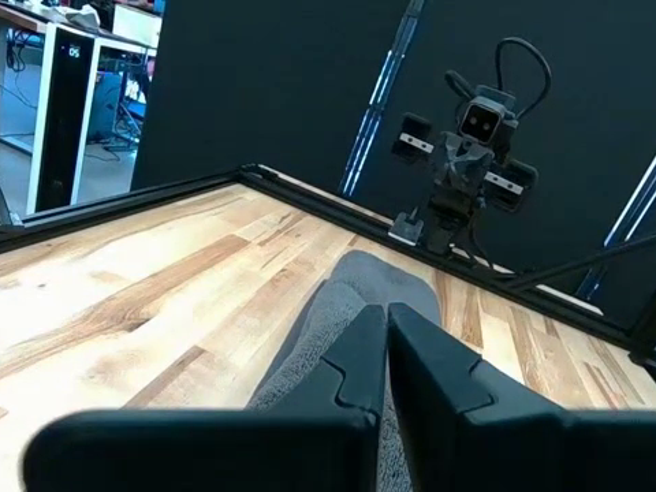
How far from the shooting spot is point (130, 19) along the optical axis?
346.2 centimetres

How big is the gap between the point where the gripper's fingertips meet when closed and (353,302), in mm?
266

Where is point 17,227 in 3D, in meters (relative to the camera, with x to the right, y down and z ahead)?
(-0.272, -0.016, 0.398)

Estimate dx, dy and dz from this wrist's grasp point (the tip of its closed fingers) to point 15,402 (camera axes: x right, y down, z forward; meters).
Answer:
(-0.196, 0.070, 0.153)

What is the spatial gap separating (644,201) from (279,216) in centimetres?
113.3

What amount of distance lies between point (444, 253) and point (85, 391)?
58.7 cm

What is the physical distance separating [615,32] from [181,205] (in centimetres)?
124.8

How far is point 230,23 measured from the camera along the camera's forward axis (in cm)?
154.8

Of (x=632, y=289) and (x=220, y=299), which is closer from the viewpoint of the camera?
(x=220, y=299)

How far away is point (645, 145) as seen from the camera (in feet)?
3.986

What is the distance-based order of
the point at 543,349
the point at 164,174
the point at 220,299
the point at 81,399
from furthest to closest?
the point at 164,174
the point at 543,349
the point at 220,299
the point at 81,399

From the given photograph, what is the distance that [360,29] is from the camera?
141.9 cm

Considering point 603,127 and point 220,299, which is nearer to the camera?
point 220,299

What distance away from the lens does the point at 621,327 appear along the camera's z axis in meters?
0.747

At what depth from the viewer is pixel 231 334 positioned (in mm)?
392

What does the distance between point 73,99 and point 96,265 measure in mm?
1831

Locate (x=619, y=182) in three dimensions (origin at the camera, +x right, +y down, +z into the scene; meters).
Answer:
(0.860, -0.187, 1.257)

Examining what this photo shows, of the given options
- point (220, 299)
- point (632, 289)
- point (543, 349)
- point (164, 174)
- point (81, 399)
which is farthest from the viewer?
point (164, 174)

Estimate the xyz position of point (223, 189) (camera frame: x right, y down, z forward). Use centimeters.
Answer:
(-17.3, -9.4, 74.3)

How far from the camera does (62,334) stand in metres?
0.322

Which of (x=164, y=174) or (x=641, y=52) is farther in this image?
(x=164, y=174)

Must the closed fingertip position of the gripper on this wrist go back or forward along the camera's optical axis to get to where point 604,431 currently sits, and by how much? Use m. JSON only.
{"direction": "back", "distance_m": 0.076}

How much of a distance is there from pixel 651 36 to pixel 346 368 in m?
1.497

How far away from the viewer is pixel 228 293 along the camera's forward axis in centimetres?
45.4

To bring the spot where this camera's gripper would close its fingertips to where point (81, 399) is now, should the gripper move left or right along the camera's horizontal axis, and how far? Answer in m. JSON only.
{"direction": "left", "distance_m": 0.168}

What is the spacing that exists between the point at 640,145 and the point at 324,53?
1.003 m

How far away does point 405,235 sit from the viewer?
0.792 m
